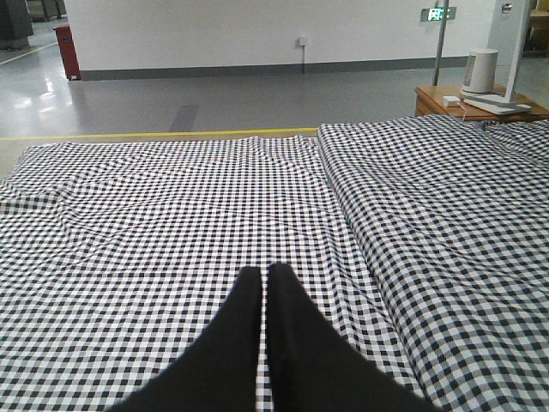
Question: Find the distance between the surface at (288, 212) and the surface at (54, 221).
a) 57.5 cm
b) 28.9 cm
Answer: a)

Question: Find the distance between the surface at (416, 146) and the surface at (171, 333).
a) 84.8 cm
b) 56.5 cm
Answer: a)

Question: Find the distance between the surface at (378, 165) and the surface at (286, 138).
a) 10.7 cm
b) 45.9 cm
c) 17.4 cm
d) 28.3 cm
Answer: b)

Question: Need depth of the surface at (416, 146) from the camera.
a) 120.9 cm
b) 56.7 cm
Answer: a)

